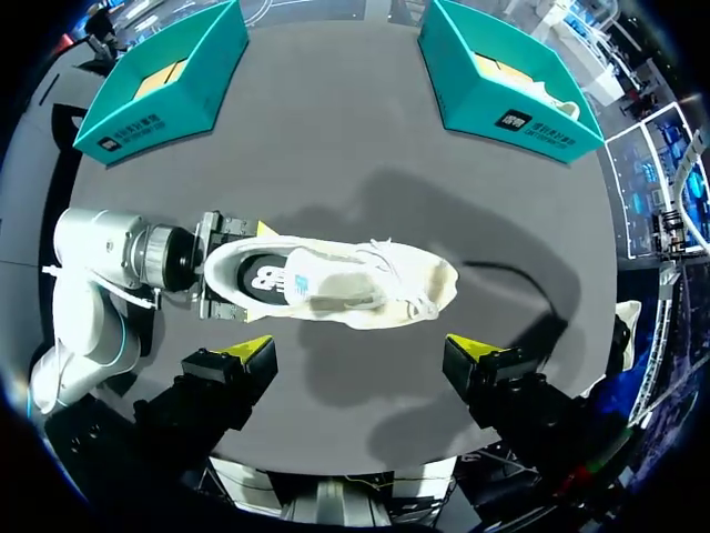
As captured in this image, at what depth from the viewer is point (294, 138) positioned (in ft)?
1.062

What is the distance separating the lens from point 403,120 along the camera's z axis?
0.340 meters

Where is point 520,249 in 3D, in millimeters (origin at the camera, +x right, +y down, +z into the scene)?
(280, -12, 341)

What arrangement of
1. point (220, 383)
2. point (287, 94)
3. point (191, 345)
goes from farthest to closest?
1. point (287, 94)
2. point (191, 345)
3. point (220, 383)

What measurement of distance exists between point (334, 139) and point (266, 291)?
24.1 centimetres

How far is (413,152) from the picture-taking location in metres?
0.336

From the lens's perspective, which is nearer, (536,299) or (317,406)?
(317,406)

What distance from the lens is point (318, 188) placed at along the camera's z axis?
1.051ft

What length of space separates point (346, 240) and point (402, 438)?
33.2cm

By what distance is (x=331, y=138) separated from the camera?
0.328m

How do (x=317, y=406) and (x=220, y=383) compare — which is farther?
(x=317, y=406)

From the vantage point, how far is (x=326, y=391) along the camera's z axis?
29.7 cm

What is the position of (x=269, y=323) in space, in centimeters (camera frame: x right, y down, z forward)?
(-12.6, 9.3, 29.9)

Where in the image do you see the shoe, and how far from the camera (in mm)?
(333, 282), 236 mm

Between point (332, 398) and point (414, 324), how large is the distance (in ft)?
0.529

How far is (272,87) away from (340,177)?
0.777 ft

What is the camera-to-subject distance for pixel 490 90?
228 millimetres

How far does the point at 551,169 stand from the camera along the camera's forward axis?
36.6cm
